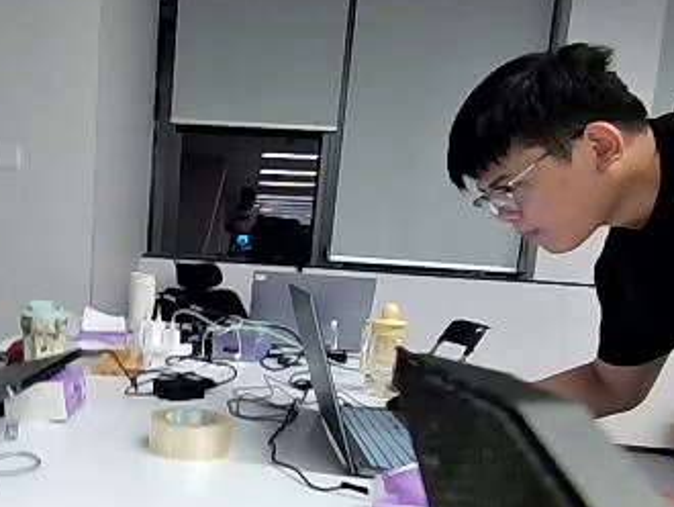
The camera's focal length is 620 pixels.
range to pixel (364, 409): 42.4 inches
pixel (205, 352) / pixel (532, 62) distance: 35.5 inches
pixel (205, 352) depth estimate: 55.9 inches
depth to pixel (82, 495): 23.3 inches
less depth (pixel (460, 403) vs pixel (628, 135)): pixel (460, 403)
depth of pixel (207, 454): 29.5 inches
pixel (532, 62) depth from viewpoint: 33.7 inches
point-to-point distance pixel (82, 495)–pixel (460, 403): 24.7 inches
